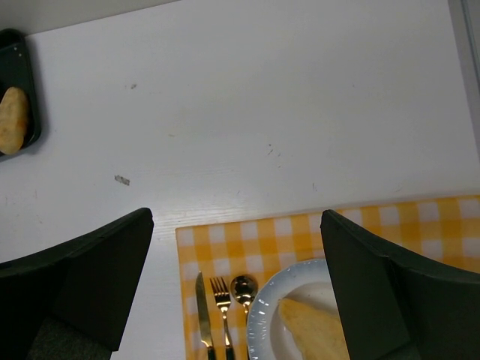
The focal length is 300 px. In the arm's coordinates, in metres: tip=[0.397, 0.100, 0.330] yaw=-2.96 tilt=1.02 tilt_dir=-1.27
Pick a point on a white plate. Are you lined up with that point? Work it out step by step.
White plate: pixel (305, 283)
Spot straight below the gripper: (283, 218)
Error right in the picture ≈ 0.031 m
Error up in the picture ≈ -0.087 m
Picture right, in the arm's axes = (cos(yaw), sin(yaw)) = (cos(-2.96), sin(-2.96)) = (-0.984, -0.181)
Picture up, in the arm's axes = (-sin(yaw), cos(yaw)) = (0.181, -0.984)
Move = error right × picture right + error up × picture up = 0.031 × (-0.984, -0.181) + (-0.087) × (0.181, -0.984) = (-0.046, 0.080) m
Goal = tip + move = (0.397, 0.100) + (-0.046, 0.080) = (0.351, 0.180) m
Length of the move = √((-0.046)² + 0.080²) = 0.092 m
Lined up (within 0.02 m)? 0.092 ≥ 0.02, so no
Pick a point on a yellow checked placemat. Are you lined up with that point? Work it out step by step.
Yellow checked placemat: pixel (439, 229)
Spot straight below the gripper: (283, 218)
Error right in the picture ≈ 0.209 m
Error up in the picture ≈ -0.013 m
Picture right, in the arm's axes = (cos(yaw), sin(yaw)) = (cos(-2.96), sin(-2.96)) = (-0.984, -0.181)
Picture up, in the arm's axes = (-sin(yaw), cos(yaw)) = (0.181, -0.984)
Move = error right × picture right + error up × picture up = 0.209 × (-0.984, -0.181) + (-0.013) × (0.181, -0.984) = (-0.208, -0.025) m
Goal = tip + move = (0.397, 0.100) + (-0.208, -0.025) = (0.189, 0.075) m
Length of the move = √((-0.208)² + (-0.025)²) = 0.209 m
Lined up (within 0.02 m)? 0.209 ≥ 0.02, so no
